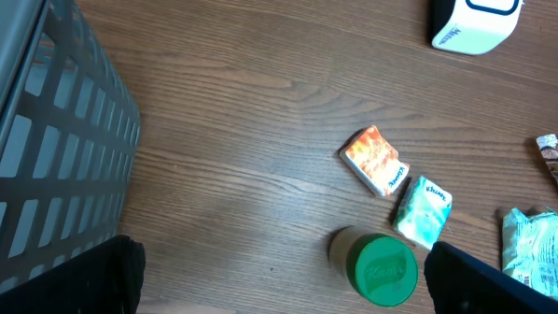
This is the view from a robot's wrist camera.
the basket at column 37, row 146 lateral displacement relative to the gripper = left by 11.2 cm
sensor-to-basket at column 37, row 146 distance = 13.9 cm
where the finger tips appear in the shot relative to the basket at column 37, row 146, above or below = below
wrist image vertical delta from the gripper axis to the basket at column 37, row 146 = up by 1.1 cm
